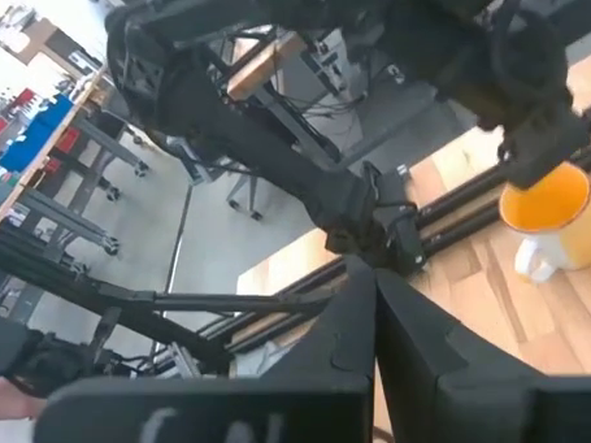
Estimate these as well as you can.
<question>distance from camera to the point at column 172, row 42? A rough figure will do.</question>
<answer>383 mm</answer>
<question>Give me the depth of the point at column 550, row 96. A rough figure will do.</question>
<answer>264 mm</answer>
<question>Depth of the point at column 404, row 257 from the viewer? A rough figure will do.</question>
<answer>582 mm</answer>
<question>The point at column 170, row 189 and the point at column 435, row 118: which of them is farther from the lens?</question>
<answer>The point at column 170, row 189</answer>
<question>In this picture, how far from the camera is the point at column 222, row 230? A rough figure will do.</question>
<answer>2962 mm</answer>
